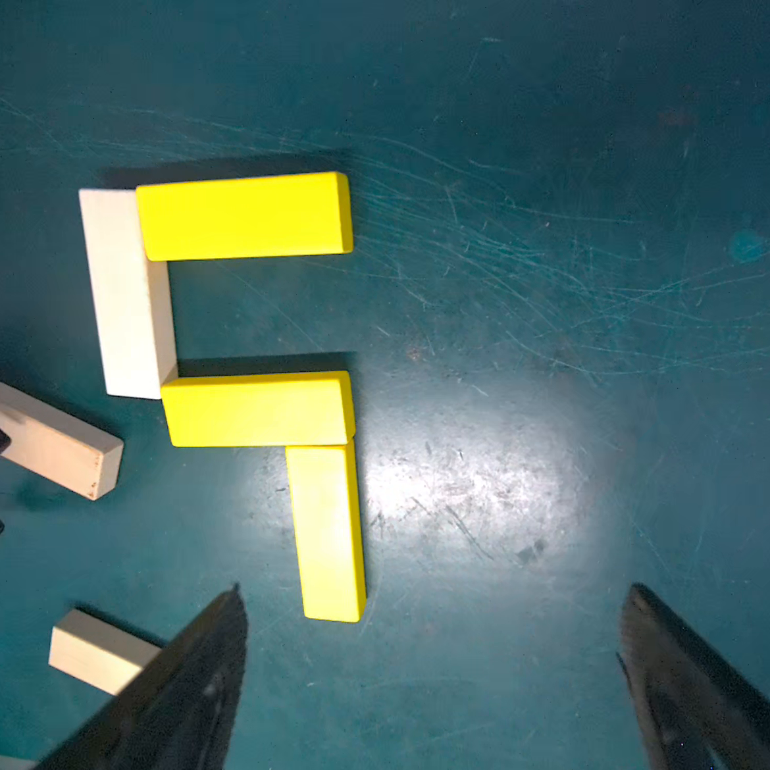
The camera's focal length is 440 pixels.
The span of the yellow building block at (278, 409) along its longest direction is 0.09 m.
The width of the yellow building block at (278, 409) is 0.03 m.
